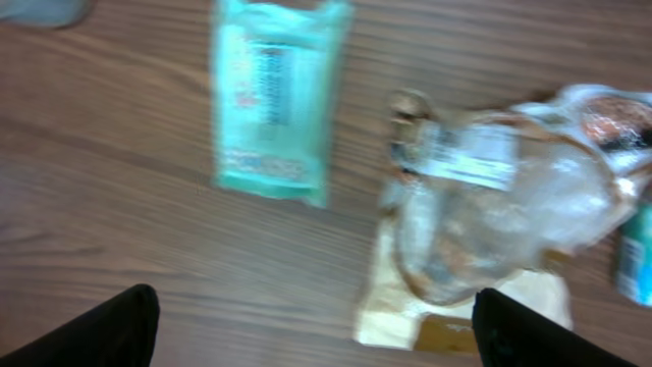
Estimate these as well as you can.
Relative to where the gripper currently aims, the wipes packet located at (x=277, y=42) lies 1.1 in to the left and 2.6 in up.
In the gripper's forward direction, the gap from the tips to the wipes packet located at (x=277, y=42) measures 5.3 in.
